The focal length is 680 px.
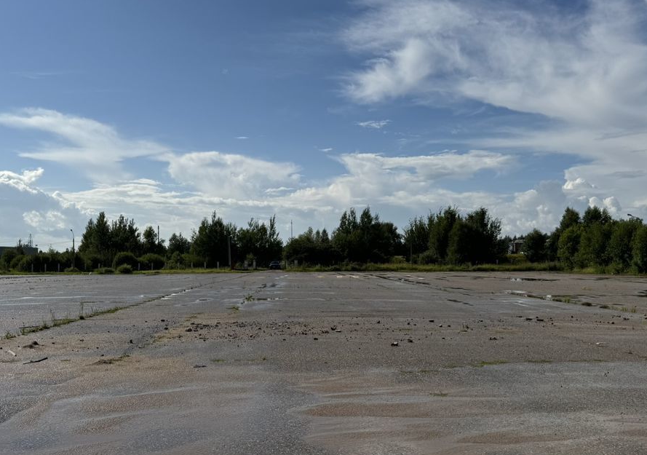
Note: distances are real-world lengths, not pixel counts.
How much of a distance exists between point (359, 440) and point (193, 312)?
41.4 feet

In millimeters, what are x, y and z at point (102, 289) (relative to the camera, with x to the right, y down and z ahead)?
(-10418, 2924, 31898)

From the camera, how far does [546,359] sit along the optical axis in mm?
9362

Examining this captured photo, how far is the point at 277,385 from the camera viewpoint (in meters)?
7.43

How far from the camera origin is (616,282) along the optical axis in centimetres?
4267

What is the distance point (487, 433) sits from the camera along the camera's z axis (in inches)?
213

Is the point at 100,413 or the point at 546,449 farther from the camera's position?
the point at 100,413

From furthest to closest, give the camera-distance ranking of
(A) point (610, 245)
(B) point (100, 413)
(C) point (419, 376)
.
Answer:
(A) point (610, 245) > (C) point (419, 376) > (B) point (100, 413)

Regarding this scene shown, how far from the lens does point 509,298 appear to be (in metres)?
25.0

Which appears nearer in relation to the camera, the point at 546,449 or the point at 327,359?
the point at 546,449

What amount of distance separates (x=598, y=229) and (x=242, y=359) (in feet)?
229

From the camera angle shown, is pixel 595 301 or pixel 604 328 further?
pixel 595 301

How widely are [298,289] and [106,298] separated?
9724 mm

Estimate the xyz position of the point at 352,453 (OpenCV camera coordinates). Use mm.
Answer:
(207, 1619, 4881)

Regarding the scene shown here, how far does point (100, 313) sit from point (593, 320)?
11720 millimetres

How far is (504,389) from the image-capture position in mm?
7194

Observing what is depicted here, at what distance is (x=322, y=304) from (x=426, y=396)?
13500mm

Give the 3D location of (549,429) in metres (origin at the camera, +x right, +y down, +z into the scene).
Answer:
(1.82, 1.63, 5.54)

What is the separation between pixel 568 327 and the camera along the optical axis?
1367cm

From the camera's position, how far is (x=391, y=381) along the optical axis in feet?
25.1

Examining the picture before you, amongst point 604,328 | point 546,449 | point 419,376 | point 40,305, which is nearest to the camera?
point 546,449

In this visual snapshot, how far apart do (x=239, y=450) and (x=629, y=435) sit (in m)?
3.02

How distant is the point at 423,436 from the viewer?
5328mm
